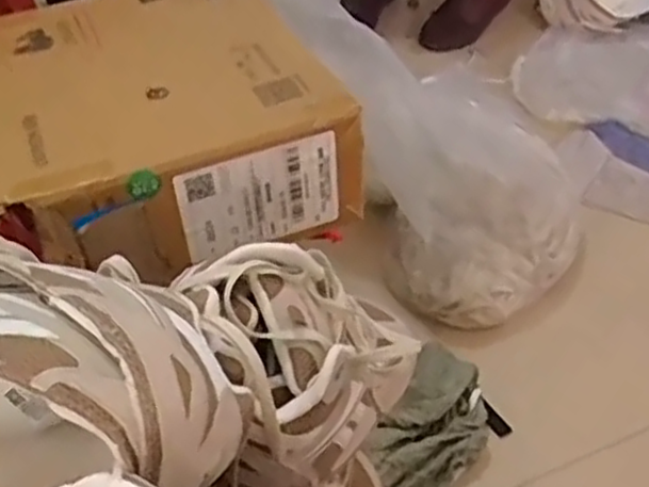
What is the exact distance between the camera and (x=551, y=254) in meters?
0.987

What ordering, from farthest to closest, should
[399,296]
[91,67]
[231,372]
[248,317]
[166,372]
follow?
[399,296] > [91,67] > [248,317] > [231,372] > [166,372]

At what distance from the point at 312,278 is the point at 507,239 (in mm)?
533

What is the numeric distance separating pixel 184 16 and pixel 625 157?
769 millimetres

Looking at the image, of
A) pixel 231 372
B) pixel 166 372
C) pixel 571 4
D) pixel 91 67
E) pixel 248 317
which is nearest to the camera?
pixel 166 372

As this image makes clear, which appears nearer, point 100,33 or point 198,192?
point 198,192

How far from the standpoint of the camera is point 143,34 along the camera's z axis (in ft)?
2.647

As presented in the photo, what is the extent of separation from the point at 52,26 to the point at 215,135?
311 mm

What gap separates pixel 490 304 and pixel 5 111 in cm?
58.8

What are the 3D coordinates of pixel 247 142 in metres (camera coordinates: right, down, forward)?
(-0.068, -0.089, 0.671)

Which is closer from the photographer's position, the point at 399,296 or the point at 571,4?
the point at 399,296

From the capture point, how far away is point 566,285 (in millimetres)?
1024

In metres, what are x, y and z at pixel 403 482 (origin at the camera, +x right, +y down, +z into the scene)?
(0.081, 0.246, 0.772)

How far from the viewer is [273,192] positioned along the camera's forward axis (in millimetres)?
708

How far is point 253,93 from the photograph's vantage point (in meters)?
0.712

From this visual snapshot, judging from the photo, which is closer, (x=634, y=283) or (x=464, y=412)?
(x=464, y=412)

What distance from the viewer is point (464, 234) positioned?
95.6 cm

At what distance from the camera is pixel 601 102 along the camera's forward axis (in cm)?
135.3

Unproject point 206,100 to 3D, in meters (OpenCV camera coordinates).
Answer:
(-0.110, -0.133, 0.713)

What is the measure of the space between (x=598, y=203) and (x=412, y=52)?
510 mm

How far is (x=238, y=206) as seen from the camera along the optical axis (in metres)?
0.701

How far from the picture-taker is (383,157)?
2.997 ft

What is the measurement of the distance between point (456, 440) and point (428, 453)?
3.6 cm
